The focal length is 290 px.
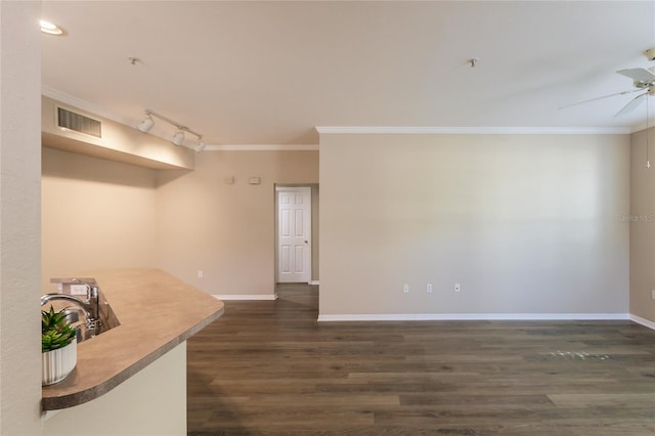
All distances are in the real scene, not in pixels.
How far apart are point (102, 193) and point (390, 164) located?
3.90 metres

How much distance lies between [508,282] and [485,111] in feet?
7.62

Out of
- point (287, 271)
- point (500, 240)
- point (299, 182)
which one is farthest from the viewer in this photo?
point (287, 271)

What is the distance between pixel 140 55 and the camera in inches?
83.9

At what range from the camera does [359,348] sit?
10.4 ft

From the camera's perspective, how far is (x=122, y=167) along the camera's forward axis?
4277 millimetres

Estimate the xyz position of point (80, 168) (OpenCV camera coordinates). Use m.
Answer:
(-3.04, -0.61, 3.59)

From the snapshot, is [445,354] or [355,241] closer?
[445,354]

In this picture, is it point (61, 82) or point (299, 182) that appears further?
point (299, 182)

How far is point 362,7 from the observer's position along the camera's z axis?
1.65 m

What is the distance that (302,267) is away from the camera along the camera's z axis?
631 cm

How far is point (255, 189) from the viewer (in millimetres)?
5012

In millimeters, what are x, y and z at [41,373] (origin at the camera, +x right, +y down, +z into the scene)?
(-715, 388, 729)

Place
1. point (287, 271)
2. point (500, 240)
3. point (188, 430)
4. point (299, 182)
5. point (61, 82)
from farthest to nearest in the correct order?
1. point (287, 271)
2. point (299, 182)
3. point (500, 240)
4. point (61, 82)
5. point (188, 430)

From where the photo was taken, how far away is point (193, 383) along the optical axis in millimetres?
2527

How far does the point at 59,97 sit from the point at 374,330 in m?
4.15

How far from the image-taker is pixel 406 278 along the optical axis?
4.00 metres

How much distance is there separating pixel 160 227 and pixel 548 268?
6.00 m

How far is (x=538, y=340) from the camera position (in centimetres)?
337

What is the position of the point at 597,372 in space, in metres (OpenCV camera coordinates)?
(2.50, 1.43, 2.71)

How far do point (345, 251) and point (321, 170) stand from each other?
115cm

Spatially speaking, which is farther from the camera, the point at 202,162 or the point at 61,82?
the point at 202,162

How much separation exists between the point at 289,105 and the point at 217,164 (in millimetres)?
2391
